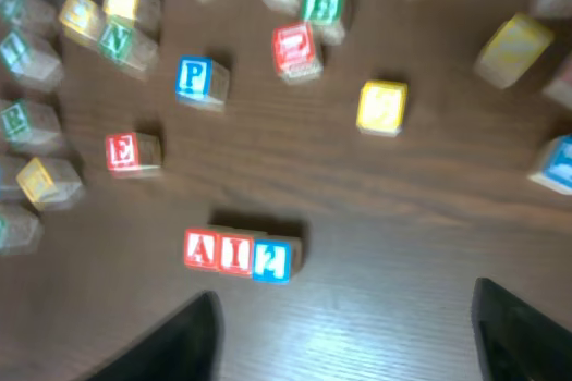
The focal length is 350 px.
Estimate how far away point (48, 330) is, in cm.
34.8
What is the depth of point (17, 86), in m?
0.362
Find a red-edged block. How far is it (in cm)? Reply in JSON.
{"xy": [121, 142], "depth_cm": 29.9}
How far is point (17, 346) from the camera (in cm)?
35.6
